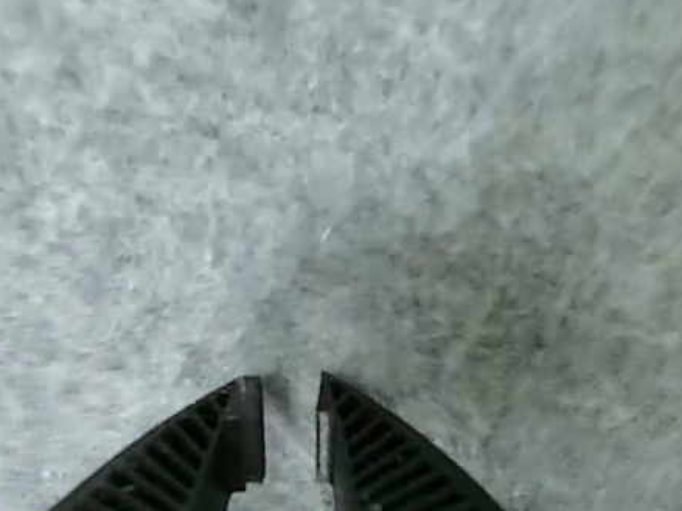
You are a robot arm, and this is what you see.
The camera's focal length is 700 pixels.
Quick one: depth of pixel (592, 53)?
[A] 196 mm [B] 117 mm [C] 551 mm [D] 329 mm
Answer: [B]
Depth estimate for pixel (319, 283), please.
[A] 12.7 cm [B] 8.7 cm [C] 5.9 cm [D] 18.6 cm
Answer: [A]
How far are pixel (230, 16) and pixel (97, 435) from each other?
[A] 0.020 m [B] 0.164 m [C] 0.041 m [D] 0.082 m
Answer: [D]
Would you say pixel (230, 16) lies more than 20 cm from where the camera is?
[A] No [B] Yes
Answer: [A]
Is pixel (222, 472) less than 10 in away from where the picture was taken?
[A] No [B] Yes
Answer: [B]
